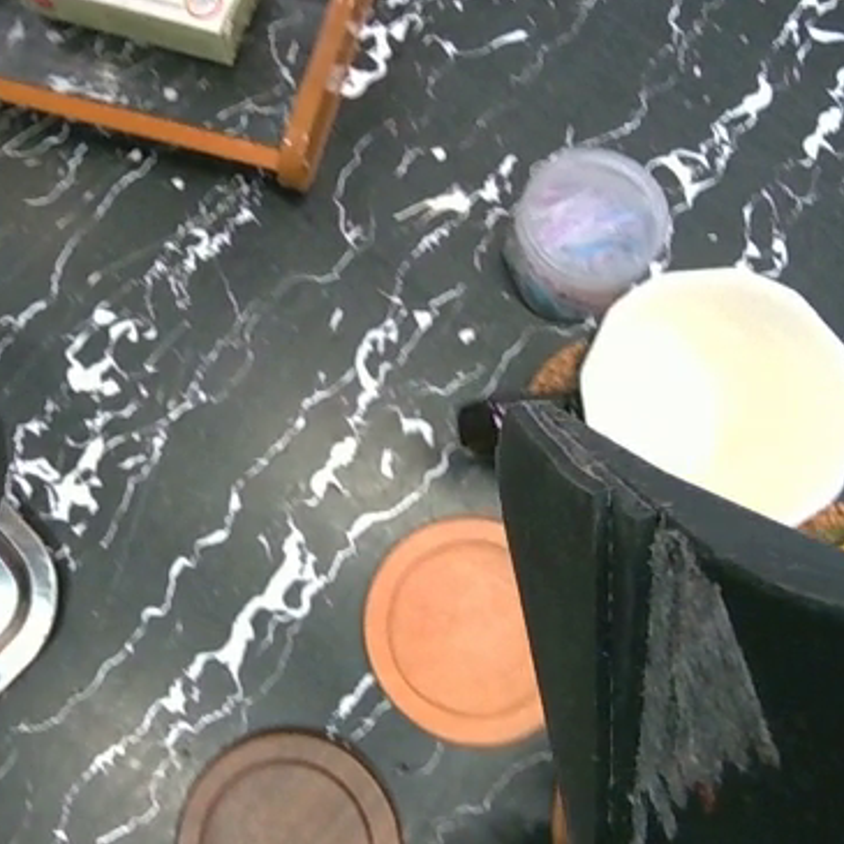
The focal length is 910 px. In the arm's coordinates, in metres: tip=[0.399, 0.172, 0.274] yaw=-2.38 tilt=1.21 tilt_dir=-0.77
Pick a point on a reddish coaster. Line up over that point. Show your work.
Reddish coaster: pixel (445, 620)
Where the gripper would land: (321, 546)
Gap right in the image ≈ 0.050 m
Gap up in the image ≈ -0.031 m
Image right, in the arm's axes = (cos(yaw), sin(yaw)) = (cos(-2.38), sin(-2.38)) = (-0.724, -0.690)
Image up, in the arm's axes = (-sin(yaw), cos(yaw)) = (0.690, -0.724)
Move = gap right * image right + gap up * image up = 0.050 * (-0.724, -0.690) + (-0.031) * (0.690, -0.724) = (-0.058, -0.012) m
Goal = tip + move = (0.399, 0.172) + (-0.058, -0.012) = (0.341, 0.160) m
Distance to move = sqrt((-0.058)^2 + (-0.012)^2) = 0.059 m
Already lined up (within 0.02 m)? 0.059 >= 0.02, so no
